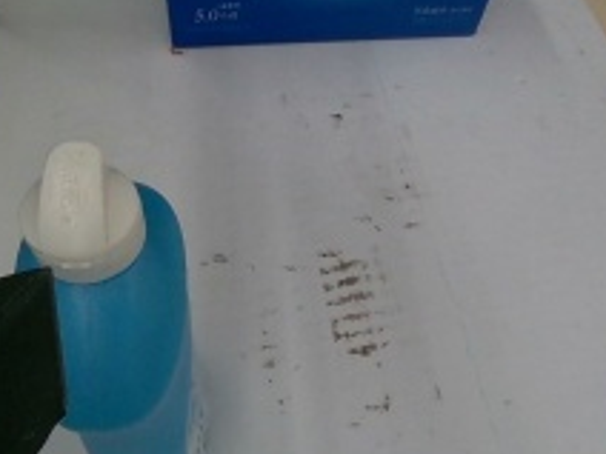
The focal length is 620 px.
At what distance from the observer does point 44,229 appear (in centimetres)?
16.2

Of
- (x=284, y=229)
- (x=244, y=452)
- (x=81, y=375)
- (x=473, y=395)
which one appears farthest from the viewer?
(x=284, y=229)

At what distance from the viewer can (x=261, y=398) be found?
33.4cm

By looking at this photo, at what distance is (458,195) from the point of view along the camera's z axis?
423mm

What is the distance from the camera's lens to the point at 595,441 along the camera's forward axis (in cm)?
33.6

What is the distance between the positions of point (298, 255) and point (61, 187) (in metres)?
0.236

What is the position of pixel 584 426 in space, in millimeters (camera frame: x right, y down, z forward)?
(156, 111, 340)

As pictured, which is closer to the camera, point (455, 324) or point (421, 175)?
point (455, 324)

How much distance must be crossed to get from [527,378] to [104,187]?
0.278m

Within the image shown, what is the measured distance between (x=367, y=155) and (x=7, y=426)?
37.9 cm

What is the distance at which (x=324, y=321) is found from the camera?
0.364 meters

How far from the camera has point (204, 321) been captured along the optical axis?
1.173 ft

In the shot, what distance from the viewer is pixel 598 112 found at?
1.575 ft

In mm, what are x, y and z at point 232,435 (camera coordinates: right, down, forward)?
(-37, 110, 322)

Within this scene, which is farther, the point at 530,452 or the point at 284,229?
the point at 284,229

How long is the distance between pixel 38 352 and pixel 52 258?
0.289ft

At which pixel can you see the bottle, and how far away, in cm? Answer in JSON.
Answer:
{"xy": [118, 344], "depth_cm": 17.6}

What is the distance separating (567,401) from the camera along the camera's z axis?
13.70 inches
